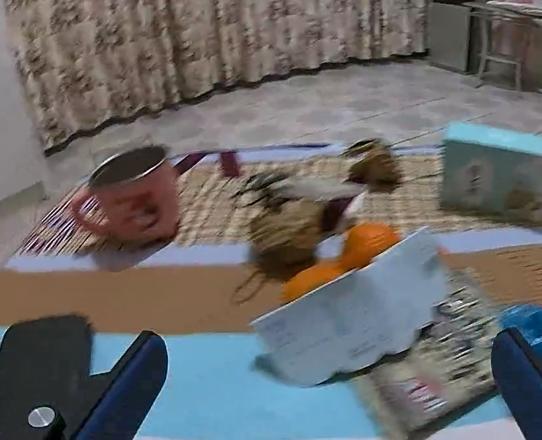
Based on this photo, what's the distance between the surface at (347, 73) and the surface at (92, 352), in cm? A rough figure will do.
260 cm
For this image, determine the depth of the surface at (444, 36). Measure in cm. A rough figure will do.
247 cm
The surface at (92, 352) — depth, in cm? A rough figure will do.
25 cm
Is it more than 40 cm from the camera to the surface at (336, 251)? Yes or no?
no
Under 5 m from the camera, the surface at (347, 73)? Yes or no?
yes
